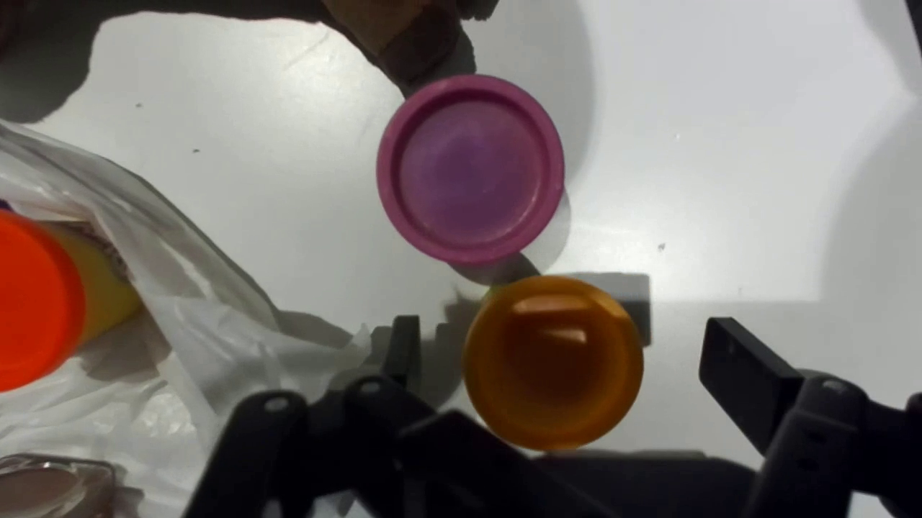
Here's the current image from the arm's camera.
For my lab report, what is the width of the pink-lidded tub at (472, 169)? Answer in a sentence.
From the image, the width of the pink-lidded tub at (472, 169) is estimated at 5.1cm.

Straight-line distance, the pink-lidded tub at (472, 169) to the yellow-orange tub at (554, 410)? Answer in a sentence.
Between the pink-lidded tub at (472, 169) and the yellow-orange tub at (554, 410), the distance is 7.3cm.

